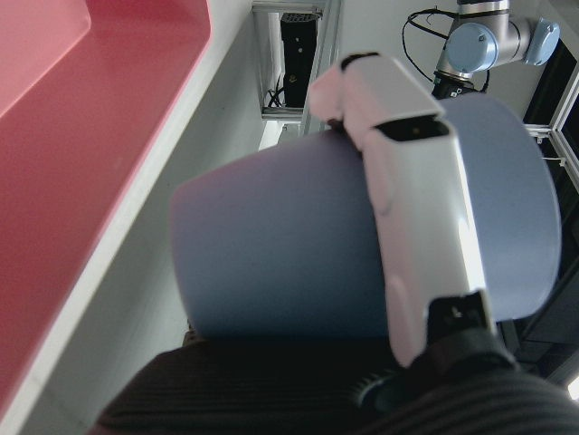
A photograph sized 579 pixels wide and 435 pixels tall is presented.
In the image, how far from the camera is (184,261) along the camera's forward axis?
109 millimetres

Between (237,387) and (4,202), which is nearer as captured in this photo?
(237,387)

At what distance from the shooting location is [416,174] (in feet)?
0.253

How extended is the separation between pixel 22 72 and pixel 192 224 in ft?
0.830

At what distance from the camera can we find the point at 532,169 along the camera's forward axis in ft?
0.336

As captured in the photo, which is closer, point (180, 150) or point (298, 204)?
point (298, 204)

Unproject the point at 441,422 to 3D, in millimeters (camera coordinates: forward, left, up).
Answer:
(60, -22, -29)

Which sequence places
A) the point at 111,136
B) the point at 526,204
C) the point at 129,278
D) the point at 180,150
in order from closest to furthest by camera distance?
the point at 526,204 < the point at 111,136 < the point at 129,278 < the point at 180,150

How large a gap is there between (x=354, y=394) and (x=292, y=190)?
51 mm

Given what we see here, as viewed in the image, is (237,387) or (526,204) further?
(526,204)

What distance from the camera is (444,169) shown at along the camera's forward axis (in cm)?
7.7

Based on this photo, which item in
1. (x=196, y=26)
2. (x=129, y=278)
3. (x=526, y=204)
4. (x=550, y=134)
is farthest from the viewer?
(x=550, y=134)

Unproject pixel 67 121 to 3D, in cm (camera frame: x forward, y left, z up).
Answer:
(26.8, 14.3, 6.3)

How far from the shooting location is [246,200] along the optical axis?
10.9cm

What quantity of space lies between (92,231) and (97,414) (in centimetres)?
28.7

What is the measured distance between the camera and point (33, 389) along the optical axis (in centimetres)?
31.5

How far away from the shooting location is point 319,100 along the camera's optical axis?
0.399 feet

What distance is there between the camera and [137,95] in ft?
0.953

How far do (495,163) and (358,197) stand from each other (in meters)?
0.035

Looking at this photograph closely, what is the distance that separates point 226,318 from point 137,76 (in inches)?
10.12

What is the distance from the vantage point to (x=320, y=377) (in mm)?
85

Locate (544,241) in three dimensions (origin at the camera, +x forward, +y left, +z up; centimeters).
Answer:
(10.3, -6.3, -0.5)

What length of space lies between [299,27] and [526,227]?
41.05 inches
